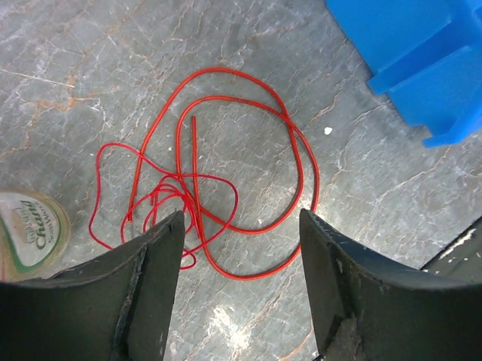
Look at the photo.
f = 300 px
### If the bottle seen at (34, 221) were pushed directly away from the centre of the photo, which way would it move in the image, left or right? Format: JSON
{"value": "left"}

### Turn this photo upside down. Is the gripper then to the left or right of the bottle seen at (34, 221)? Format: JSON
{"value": "left"}

